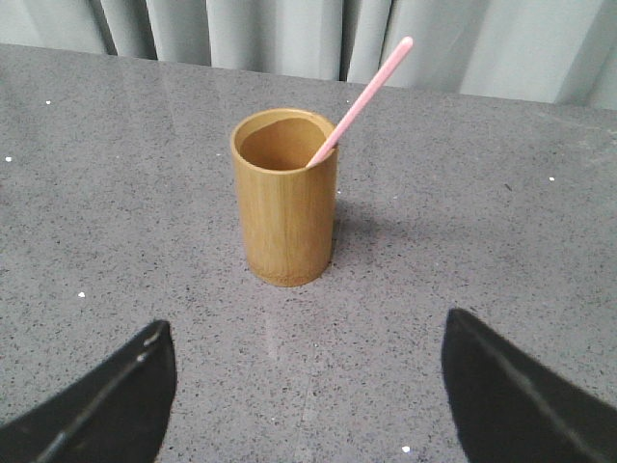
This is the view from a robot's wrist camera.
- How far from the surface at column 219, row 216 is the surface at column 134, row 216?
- Approximately 8.3 cm.
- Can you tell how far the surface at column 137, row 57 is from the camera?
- I'd say 72.3 cm.
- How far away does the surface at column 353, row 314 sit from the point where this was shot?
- Maybe 39.2 cm.
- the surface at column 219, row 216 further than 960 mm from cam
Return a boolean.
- False
